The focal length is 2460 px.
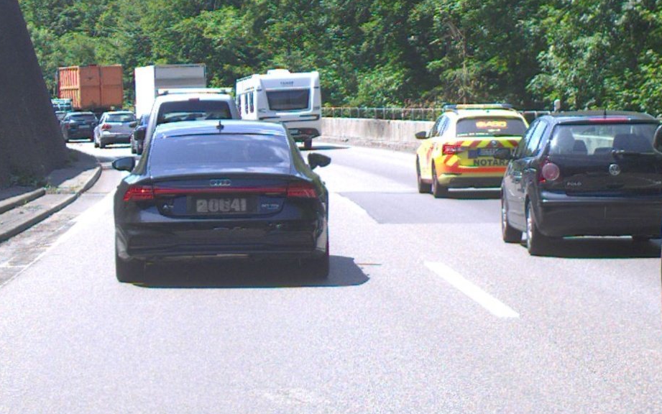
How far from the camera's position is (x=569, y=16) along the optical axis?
239 ft

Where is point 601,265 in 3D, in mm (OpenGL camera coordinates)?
(2634, -560, -24111)

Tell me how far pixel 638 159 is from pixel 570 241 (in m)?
1.03

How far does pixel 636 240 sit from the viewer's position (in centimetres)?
2409

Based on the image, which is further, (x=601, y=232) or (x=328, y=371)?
(x=601, y=232)

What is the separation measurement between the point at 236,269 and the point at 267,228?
17.1 inches

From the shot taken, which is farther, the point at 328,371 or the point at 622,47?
the point at 622,47

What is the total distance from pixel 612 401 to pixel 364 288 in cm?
800

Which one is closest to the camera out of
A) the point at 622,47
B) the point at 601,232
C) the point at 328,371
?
the point at 328,371

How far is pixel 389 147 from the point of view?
7943 centimetres

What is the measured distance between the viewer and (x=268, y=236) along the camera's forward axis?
20.3 m

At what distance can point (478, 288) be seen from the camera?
20.9 metres

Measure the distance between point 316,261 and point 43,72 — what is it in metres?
36.7

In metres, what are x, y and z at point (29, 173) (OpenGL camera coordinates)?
(-5.37, 0.59, -43.80)

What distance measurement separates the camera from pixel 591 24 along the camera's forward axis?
78337 mm

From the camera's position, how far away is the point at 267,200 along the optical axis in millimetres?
20290

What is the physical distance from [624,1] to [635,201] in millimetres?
52885

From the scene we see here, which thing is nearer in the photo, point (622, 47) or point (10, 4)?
point (10, 4)

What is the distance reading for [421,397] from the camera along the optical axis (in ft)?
42.8

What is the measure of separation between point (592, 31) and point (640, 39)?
7.19 ft

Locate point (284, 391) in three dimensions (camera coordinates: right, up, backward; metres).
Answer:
(-0.26, -1.00, -13.51)

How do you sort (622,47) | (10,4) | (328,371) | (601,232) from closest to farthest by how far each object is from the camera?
(328,371), (601,232), (10,4), (622,47)

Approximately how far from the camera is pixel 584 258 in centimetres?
2515
